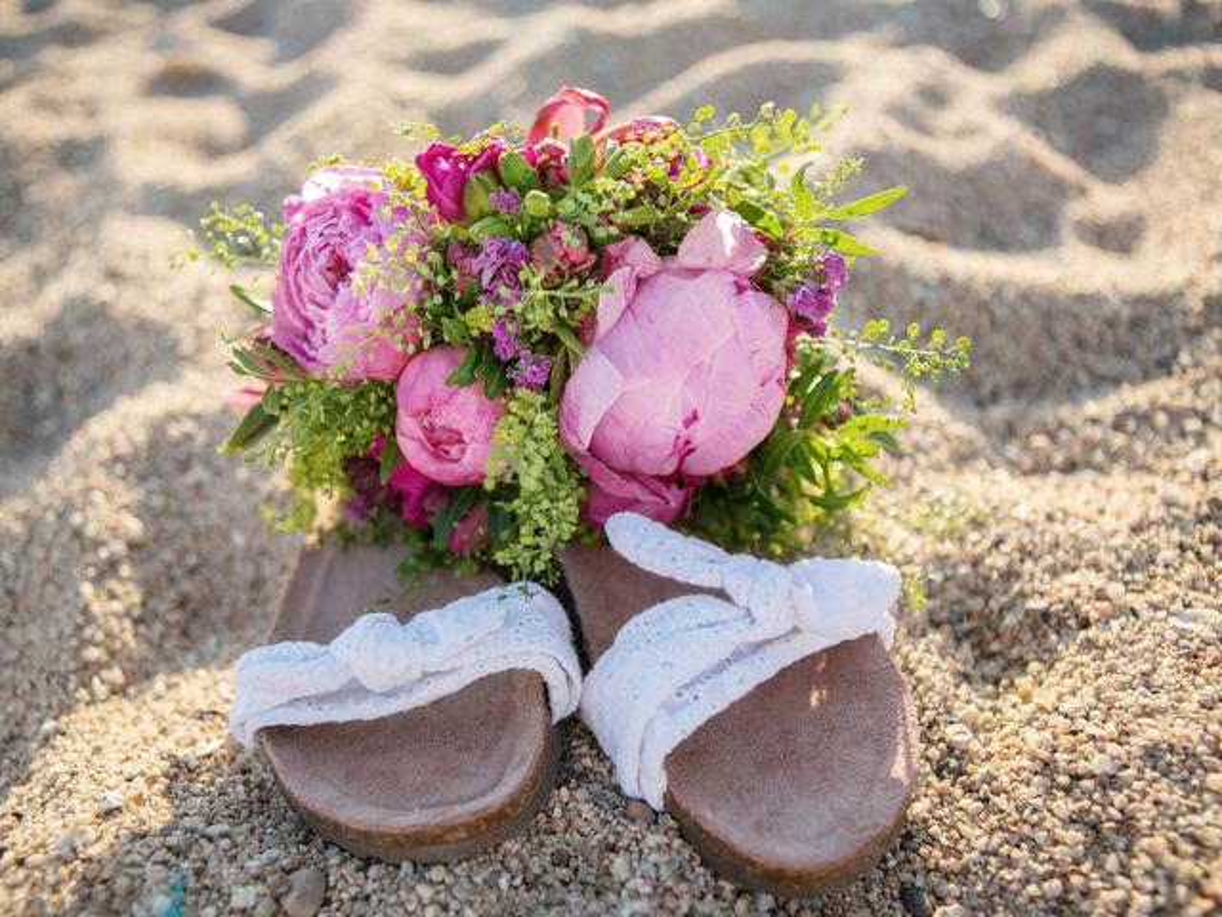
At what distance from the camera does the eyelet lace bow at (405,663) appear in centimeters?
49.4 centimetres.

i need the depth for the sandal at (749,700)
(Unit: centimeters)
50.4 centimetres.

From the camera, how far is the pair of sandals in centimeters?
48.2 centimetres.

